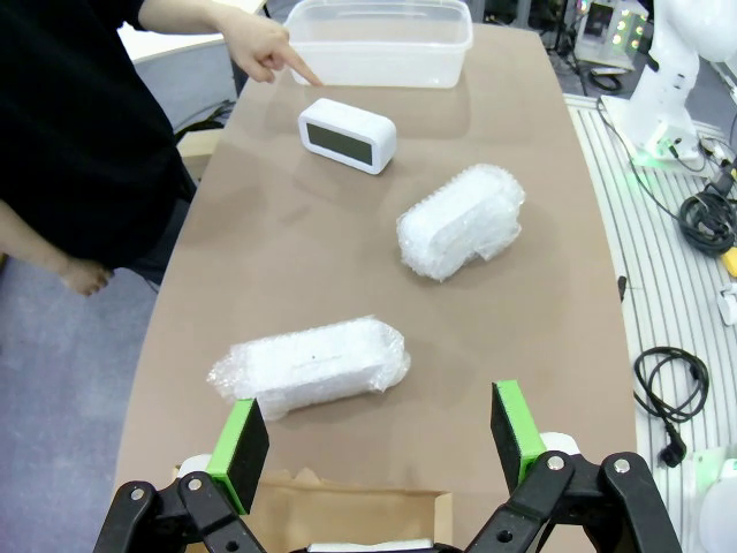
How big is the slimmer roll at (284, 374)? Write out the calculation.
True span ≈ 17.3 cm
Opposite edges: (218, 391), (403, 345)
Span in pixels = √((403 − 218)² + (391 − 345)²) = 191 px
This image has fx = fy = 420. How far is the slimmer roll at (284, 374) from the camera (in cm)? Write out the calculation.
Distance = focal length × true span / span in pixels = 420 × 17.3 / 191 = 38.0 cm
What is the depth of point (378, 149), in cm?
53.5
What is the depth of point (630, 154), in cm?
76.2
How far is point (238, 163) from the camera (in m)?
0.610
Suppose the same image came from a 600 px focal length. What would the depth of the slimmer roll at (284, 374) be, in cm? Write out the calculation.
Distance = focal length × true span / span in pixels = 600 × 17.3 / 191 = 54.3 cm
